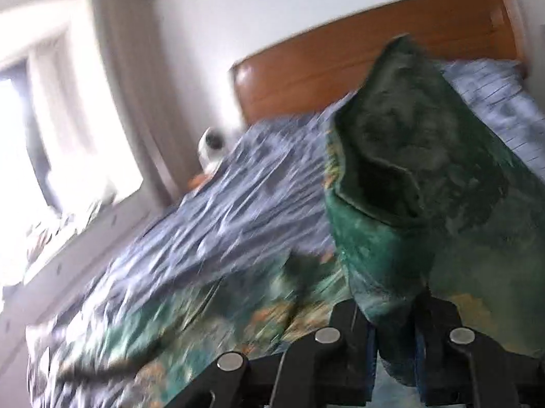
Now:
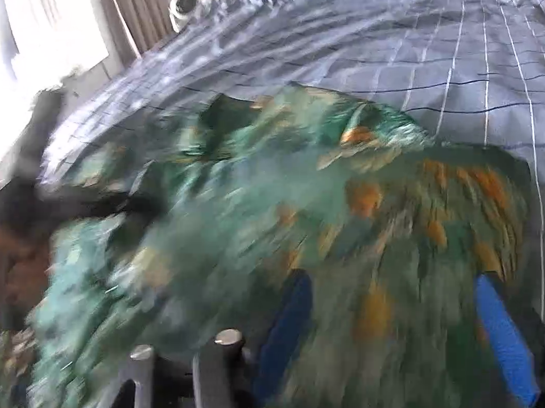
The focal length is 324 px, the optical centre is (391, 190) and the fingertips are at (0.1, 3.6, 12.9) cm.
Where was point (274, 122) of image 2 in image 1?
[347, 275]
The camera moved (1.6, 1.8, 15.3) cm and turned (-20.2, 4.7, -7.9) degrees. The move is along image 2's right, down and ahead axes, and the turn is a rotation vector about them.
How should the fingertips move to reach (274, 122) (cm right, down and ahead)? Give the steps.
Same point in image 1: (347, 275)
Lens distortion: too large to triangulate
Depth by eye ≈ 32.7 cm
Right of the camera ≈ -12.7 cm
Down from the camera ≈ -7.3 cm
From the fingertips = (right, down, depth) - fingertips = (-12.7, -7.3, 32.7) - (0.1, 3.6, 12.9) = (-12.8, -10.9, 19.8) cm
Between the fingers? no
